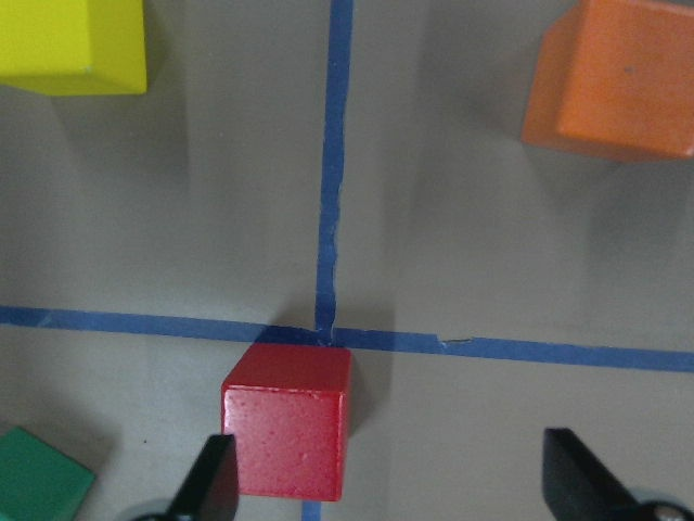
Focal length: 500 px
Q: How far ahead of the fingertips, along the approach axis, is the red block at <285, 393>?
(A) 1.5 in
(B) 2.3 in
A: A
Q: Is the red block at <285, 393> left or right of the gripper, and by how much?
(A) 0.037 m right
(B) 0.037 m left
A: B
